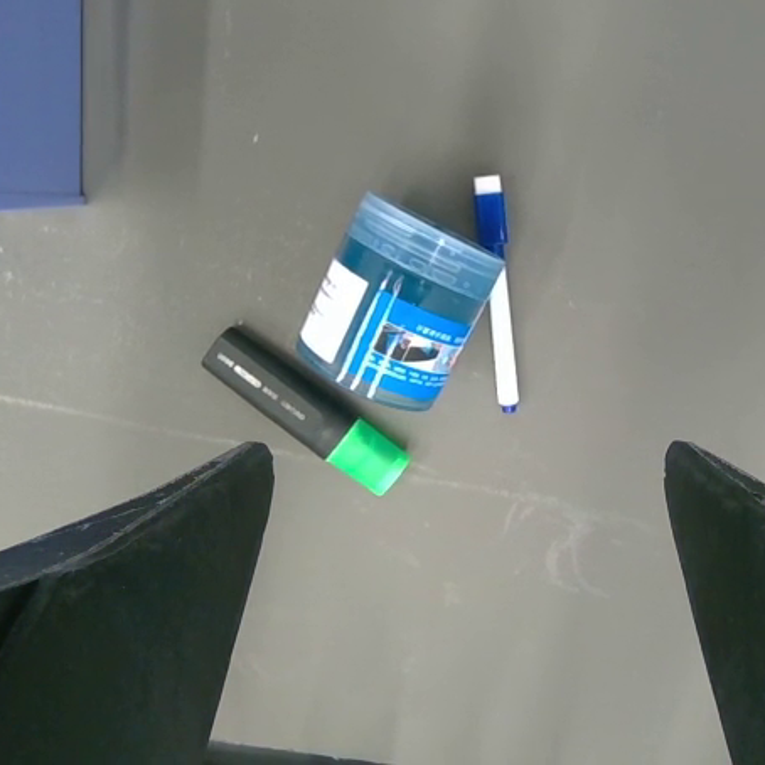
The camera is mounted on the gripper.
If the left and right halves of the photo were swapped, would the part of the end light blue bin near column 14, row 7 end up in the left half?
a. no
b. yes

a. no

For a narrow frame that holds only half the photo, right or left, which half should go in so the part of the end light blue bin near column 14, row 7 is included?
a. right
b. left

b. left

